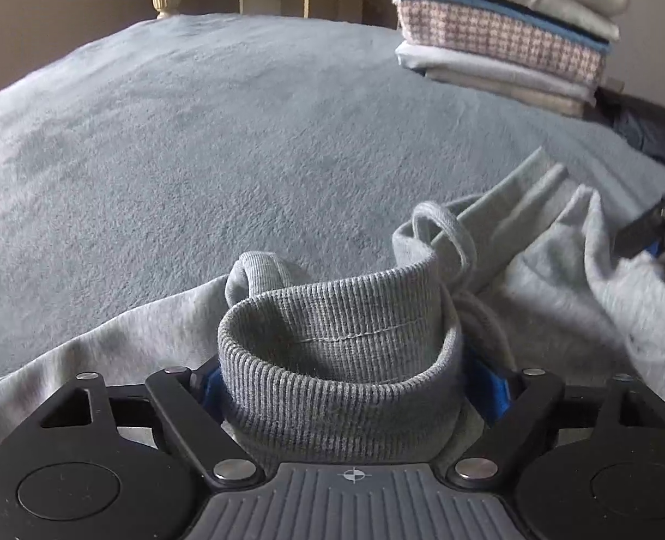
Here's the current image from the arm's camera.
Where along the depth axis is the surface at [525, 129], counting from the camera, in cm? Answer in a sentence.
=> Looking through the camera, the surface at [525, 129] is about 38.5 cm away.
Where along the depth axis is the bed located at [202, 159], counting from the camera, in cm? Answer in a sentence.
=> Looking through the camera, the bed located at [202, 159] is about 31.9 cm away.
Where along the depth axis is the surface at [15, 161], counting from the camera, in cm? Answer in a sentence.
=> Looking through the camera, the surface at [15, 161] is about 33.4 cm away.
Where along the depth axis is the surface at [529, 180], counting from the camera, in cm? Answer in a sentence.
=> Looking through the camera, the surface at [529, 180] is about 24.7 cm away.
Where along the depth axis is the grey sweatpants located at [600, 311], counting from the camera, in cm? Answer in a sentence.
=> Looking through the camera, the grey sweatpants located at [600, 311] is about 18.9 cm away.
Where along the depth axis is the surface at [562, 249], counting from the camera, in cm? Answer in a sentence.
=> Looking through the camera, the surface at [562, 249] is about 21.5 cm away.
